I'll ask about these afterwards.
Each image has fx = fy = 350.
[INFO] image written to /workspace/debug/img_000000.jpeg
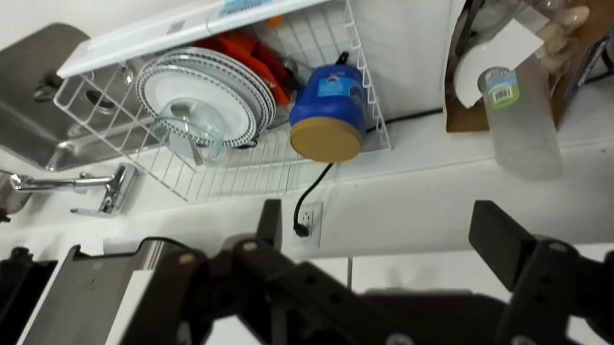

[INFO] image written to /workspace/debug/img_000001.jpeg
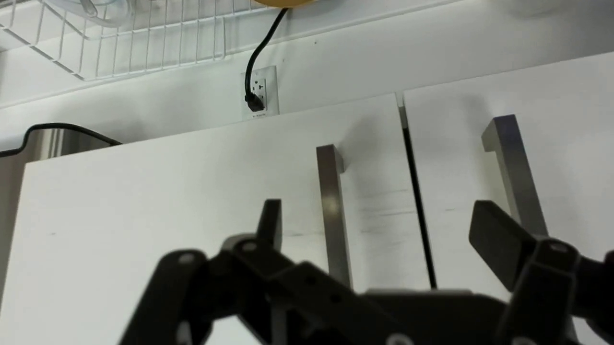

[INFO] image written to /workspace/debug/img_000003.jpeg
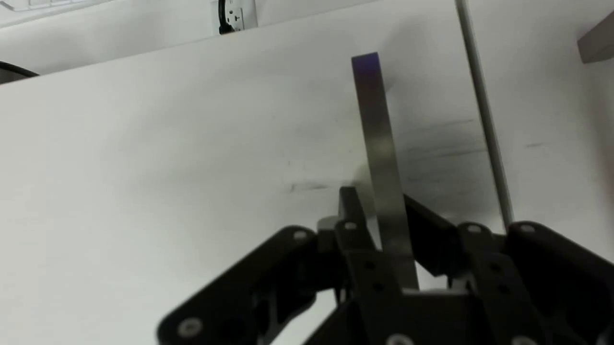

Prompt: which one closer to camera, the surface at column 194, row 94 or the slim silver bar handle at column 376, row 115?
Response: The slim silver bar handle at column 376, row 115.

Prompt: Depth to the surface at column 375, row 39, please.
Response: 19.3 centimetres.

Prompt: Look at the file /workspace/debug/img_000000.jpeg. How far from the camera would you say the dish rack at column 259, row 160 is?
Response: 100.5 centimetres.

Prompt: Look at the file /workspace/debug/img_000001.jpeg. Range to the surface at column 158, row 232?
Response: 28.0 centimetres.

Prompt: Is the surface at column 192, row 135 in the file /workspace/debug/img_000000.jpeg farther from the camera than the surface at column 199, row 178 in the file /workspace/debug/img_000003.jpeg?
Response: Yes.

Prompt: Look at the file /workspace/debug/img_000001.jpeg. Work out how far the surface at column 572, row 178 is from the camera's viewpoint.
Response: 22.5 centimetres.

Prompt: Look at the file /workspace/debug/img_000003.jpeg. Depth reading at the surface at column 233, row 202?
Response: 19.5 centimetres.

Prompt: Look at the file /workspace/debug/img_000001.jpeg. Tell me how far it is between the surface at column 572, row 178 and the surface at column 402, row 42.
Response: 46.8 centimetres.

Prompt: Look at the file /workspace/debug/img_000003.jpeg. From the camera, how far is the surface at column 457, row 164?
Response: 18.2 centimetres.

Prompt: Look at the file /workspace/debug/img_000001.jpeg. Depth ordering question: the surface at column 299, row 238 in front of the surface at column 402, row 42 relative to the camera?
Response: Yes.

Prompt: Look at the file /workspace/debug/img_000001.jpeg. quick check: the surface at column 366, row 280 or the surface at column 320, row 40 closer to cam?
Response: The surface at column 366, row 280.

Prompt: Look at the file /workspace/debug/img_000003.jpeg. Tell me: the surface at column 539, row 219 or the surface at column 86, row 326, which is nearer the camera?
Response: The surface at column 539, row 219.

